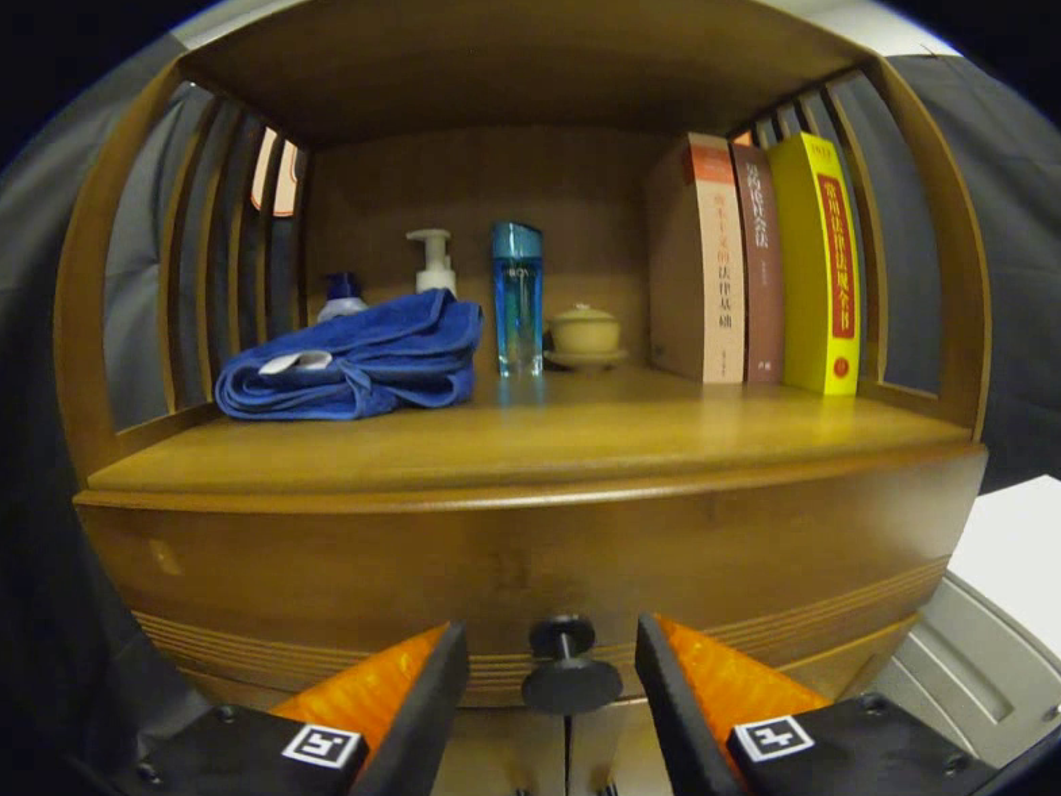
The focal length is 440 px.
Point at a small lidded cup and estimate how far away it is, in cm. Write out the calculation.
Position in the image: (587, 333)
Edges: (552, 336), (619, 336)
Apparent size = 619 − 552 = 67 px
True size ≈ 6.8 cm
Depth = focal length × true size / apparent size = 440 × 6.8 / 67 = 44.7 cm
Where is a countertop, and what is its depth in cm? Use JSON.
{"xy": [533, 442], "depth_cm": 20.1}
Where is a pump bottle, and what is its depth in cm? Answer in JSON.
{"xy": [434, 262], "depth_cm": 43.5}
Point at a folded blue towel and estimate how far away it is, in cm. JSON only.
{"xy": [356, 369], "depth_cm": 24.9}
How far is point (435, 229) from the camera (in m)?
0.449
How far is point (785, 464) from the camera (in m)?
0.175
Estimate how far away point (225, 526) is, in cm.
15.5
